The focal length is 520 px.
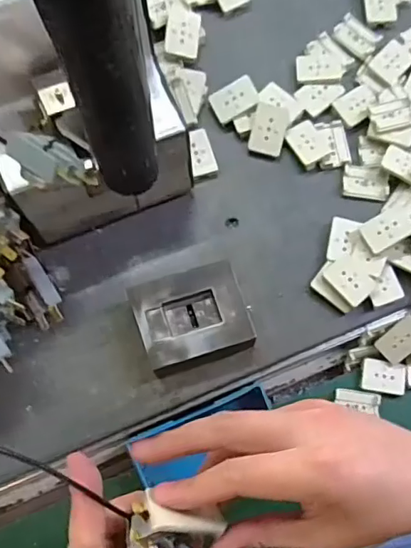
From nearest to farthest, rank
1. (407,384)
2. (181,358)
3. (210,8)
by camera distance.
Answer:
(181,358), (407,384), (210,8)

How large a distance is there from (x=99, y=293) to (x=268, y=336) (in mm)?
137

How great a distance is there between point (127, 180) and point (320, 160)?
0.202 meters

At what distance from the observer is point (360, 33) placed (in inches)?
19.56

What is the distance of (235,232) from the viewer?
440 mm

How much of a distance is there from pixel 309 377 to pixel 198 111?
0.779 ft

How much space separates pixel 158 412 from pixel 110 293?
0.101 metres

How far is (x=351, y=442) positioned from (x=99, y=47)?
0.193 metres

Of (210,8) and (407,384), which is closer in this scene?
(407,384)

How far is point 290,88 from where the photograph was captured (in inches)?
18.76

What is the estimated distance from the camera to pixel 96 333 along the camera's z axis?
16.23 inches

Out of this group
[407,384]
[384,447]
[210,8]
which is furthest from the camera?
[210,8]

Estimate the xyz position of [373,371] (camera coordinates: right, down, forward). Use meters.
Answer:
(0.142, 0.084, 0.421)

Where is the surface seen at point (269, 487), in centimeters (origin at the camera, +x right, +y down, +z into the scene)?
(2.8, 9.5, 21.4)

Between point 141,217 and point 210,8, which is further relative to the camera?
point 210,8

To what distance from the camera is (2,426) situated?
38.4 cm

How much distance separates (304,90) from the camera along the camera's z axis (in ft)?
1.559

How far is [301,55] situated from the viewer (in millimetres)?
488

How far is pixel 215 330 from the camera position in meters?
0.386

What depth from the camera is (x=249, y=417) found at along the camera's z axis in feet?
0.782

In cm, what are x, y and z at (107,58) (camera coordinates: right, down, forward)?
(-3.7, -7.9, 23.4)

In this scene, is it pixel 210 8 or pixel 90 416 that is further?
pixel 210 8

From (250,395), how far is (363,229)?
6.24 inches
